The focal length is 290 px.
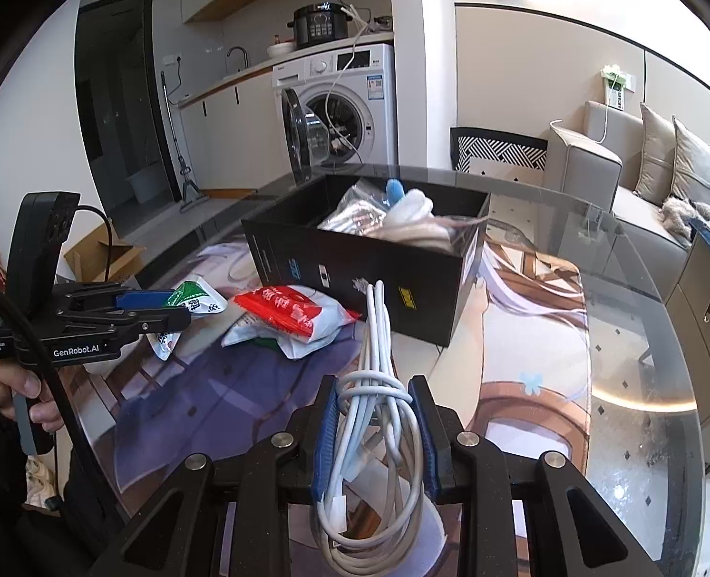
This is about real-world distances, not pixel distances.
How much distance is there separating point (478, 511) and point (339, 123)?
1365mm

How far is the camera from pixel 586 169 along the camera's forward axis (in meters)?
0.59

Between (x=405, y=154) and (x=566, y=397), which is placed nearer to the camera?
(x=566, y=397)

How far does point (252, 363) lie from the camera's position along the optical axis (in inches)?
7.90

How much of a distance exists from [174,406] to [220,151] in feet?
6.86

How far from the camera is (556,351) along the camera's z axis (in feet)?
0.57

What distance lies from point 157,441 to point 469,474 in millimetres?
201

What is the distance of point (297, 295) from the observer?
201 mm

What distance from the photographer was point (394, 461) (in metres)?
0.09

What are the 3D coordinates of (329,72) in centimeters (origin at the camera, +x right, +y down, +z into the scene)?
(-12.4, -93.0, 99.7)

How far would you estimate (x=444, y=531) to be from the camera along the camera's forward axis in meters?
0.10

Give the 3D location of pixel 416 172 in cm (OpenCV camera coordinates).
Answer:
(12.2, -23.9, 55.7)

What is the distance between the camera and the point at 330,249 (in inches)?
7.64

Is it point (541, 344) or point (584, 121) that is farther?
point (584, 121)

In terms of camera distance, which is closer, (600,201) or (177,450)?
(177,450)

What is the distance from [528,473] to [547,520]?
0.02 m

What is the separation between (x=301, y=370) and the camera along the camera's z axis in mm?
192

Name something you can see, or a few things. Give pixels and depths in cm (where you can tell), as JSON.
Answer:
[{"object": "coiled white cable", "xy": [374, 436]}, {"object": "glass table", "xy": [645, 365]}, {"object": "black box", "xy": [360, 265], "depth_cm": 18.8}]
